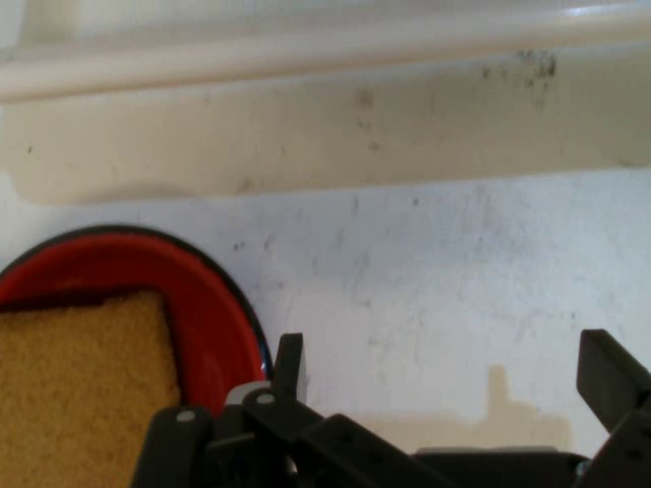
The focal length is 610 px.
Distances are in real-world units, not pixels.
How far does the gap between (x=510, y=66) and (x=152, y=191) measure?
19.8 centimetres

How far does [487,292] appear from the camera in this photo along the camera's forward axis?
29.8 centimetres

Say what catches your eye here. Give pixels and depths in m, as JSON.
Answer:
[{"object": "bowl", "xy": [213, 325], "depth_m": 0.300}]

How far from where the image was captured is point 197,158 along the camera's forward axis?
1.087 ft

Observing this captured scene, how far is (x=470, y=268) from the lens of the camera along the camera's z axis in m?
0.301

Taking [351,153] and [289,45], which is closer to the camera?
[289,45]

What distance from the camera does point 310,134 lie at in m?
0.324

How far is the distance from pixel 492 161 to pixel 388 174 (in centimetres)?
5.2

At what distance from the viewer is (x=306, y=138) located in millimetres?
324

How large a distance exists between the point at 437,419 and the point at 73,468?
0.170 m

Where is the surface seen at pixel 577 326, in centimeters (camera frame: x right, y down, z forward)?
(11.7, 3.9, 28.9)

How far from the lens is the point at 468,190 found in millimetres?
307

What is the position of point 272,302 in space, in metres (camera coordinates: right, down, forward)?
(-0.028, 0.030, 0.315)

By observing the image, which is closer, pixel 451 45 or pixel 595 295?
pixel 451 45

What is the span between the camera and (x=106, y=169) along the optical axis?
1.113ft

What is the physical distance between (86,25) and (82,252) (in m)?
0.147

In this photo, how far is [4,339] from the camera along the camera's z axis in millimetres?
294
